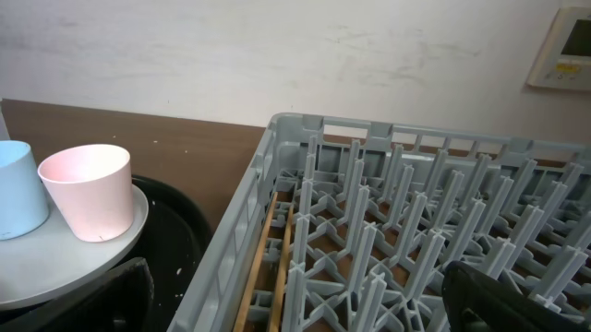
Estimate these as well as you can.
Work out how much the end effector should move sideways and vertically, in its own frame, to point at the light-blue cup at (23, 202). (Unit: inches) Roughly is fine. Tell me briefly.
Shift 11 inches left and 4 inches down.
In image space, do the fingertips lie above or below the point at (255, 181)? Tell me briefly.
In the photo, the fingertips are below the point at (255, 181).
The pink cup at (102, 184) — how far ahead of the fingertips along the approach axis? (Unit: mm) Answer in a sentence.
Along the tool axis, the pink cup at (102, 184) sits beyond the tool tip by 170 millimetres.
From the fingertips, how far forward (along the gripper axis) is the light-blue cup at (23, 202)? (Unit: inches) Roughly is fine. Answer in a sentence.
Along the gripper's pointing direction, the light-blue cup at (23, 202) lies ahead of the fingertips by 7 inches.
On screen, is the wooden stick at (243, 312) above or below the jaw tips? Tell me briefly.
In the frame, the wooden stick at (243, 312) is below the jaw tips.
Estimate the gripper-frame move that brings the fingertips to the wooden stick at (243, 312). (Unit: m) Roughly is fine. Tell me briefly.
You'd move 0.04 metres left, 0.14 metres down and 0.10 metres forward.
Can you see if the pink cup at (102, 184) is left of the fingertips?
Yes
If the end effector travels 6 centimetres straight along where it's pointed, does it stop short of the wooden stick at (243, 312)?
Yes
